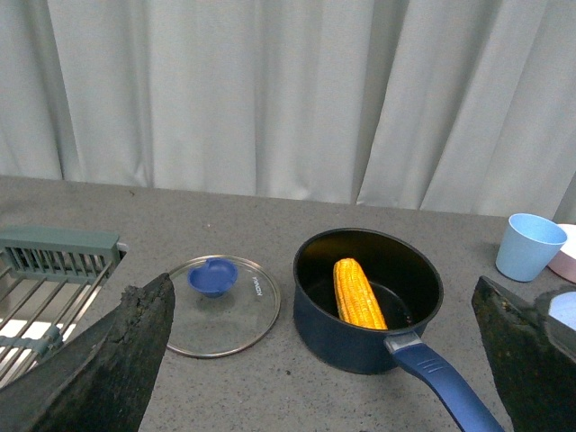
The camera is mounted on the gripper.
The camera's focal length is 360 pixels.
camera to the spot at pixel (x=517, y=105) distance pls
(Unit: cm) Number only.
60.5
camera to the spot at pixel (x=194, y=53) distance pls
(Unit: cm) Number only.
57.9
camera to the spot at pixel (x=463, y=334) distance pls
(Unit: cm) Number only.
46.4
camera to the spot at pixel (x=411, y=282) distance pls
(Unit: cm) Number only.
47.0
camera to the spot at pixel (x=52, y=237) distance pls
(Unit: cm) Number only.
57.8
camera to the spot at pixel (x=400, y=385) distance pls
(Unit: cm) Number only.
39.4
